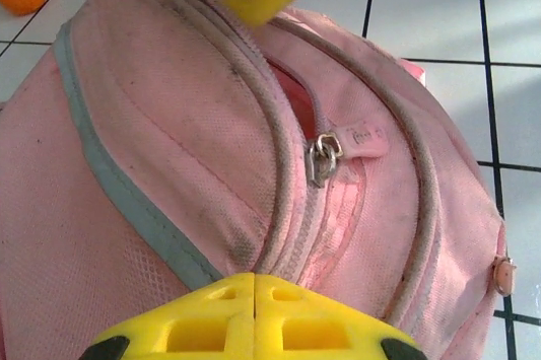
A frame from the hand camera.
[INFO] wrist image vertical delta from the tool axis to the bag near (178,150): Up by 16 mm
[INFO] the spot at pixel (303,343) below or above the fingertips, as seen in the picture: Below
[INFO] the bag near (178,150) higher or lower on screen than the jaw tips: Higher
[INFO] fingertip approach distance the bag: 45 mm
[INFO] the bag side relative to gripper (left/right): Left
